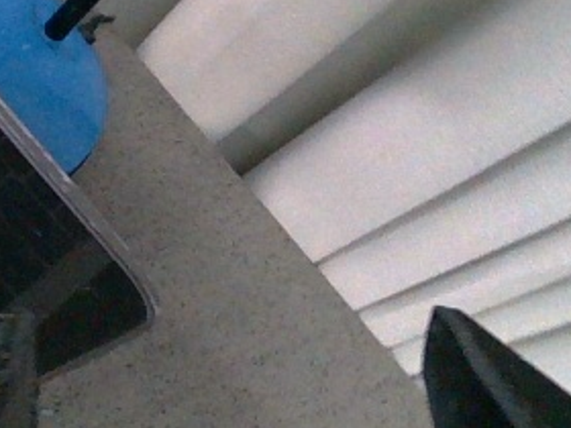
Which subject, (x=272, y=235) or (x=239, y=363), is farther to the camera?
(x=272, y=235)

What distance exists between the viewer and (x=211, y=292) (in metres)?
0.420

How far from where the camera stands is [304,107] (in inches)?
18.16

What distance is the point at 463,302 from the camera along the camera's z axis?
17.39 inches

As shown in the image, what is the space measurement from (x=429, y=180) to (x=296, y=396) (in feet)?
0.422

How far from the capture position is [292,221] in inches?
18.71

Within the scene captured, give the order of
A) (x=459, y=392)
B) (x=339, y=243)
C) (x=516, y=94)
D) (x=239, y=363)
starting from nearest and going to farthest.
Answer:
1. (x=459, y=392)
2. (x=516, y=94)
3. (x=239, y=363)
4. (x=339, y=243)

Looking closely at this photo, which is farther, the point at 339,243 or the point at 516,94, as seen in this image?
the point at 339,243

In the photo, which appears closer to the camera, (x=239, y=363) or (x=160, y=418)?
(x=160, y=418)

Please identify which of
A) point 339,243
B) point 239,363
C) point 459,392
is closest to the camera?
point 459,392

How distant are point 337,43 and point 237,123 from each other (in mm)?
86

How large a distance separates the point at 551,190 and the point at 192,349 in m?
0.179

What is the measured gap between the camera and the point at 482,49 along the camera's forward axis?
36.7 centimetres

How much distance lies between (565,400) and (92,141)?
33.5cm

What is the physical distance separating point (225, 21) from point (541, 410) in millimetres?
356

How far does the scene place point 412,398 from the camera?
1.595 ft

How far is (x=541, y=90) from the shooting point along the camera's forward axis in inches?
13.84

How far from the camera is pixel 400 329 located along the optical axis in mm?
479

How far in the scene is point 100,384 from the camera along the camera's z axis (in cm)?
35.7

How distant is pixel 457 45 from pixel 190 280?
0.559 feet

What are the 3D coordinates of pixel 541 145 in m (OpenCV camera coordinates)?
(0.109, -0.030, 0.373)

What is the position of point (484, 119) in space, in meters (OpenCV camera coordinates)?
(0.086, -0.042, 0.374)

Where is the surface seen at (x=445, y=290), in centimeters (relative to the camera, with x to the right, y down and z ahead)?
(8.1, 3.9, 44.6)
